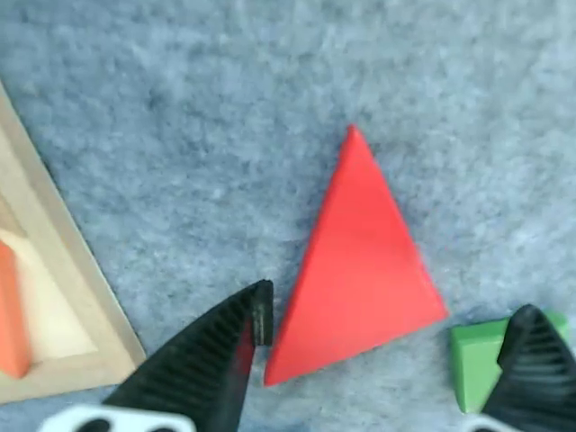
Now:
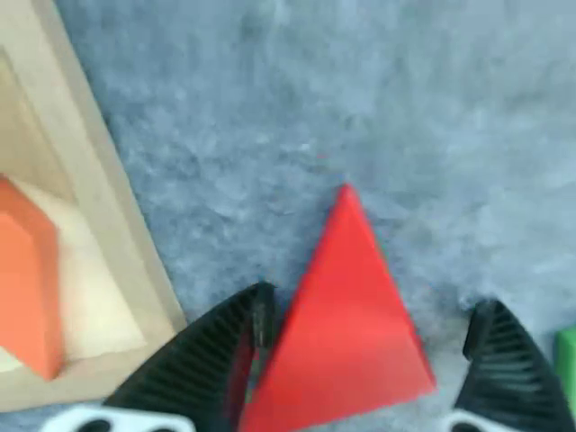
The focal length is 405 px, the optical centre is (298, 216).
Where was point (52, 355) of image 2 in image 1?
[19, 358]
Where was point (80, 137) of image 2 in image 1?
[23, 183]
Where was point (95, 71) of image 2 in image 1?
[34, 128]
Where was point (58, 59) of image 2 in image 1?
[1, 125]
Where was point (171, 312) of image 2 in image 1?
[114, 320]
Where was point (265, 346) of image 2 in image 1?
on the gripper
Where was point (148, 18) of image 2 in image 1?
[72, 87]
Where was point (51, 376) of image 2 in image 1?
[20, 375]
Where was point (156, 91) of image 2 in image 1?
[84, 142]
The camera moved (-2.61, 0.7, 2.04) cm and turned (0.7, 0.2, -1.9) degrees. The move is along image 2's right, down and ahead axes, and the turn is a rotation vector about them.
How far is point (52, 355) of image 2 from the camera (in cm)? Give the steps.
In image 1: (19, 358)
Lens distortion: small
With the camera's turn undone = (19, 358) rotated by (-0.7, -0.2, 1.9) degrees = (11, 354)
Shift in x = 11 - 52 = -41 px
Pixels from centre = 11 - 298 = -287 px
Depth = (focal length * move right - pixels from centre * move ahead) / shift = (405 * (-2.61) - (-287) * 2.04) / (-41) = (-1057.05 - (-585.48)) / (-41) = -471.57 / (-41) = 11.5 cm
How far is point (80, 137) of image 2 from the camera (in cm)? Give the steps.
In image 1: (23, 183)
Lens distortion: small
With the camera's turn undone = (23, 183) rotated by (-0.7, -0.2, 1.9) degrees = (22, 179)
Shift in x = 22 - 80 = -58 px
Pixels from centre = 22 - 298 = -276 px
Depth = (focal length * move right - pixels from centre * move ahead) / shift = (405 * (-2.61) - (-276) * 2.04) / (-58) = (-1057.05 - (-563.04)) / (-58) = -494.01 / (-58) = 8.5 cm
